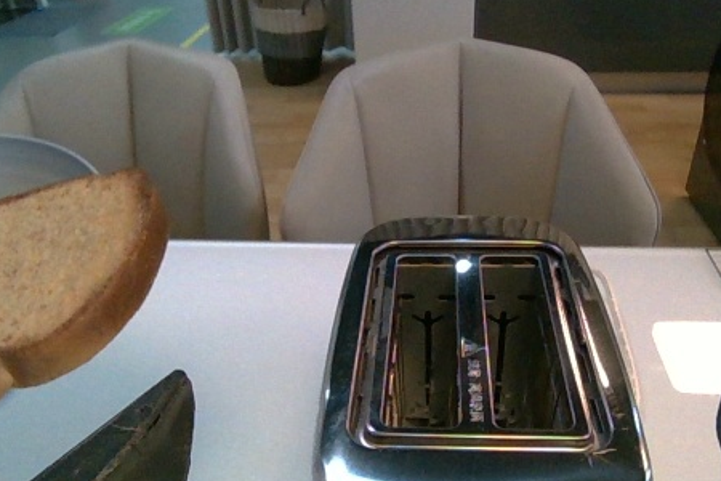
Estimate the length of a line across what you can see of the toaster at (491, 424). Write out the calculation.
Real size ~ 15.1 cm
Edges: (318, 424), (640, 424)
Size in pixels = 640 - 318 = 322 px
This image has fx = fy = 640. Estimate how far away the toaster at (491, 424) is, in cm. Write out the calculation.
Depth = focal length * real size / size in pixels = 640 * 15.1 / 322 = 30.0 cm
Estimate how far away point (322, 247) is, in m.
0.801
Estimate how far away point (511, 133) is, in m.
0.906
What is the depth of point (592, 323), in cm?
36.2
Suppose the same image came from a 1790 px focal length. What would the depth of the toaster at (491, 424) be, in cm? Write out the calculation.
Depth = focal length * real size / size in pixels = 1790 * 15.1 / 322 = 83.9 cm
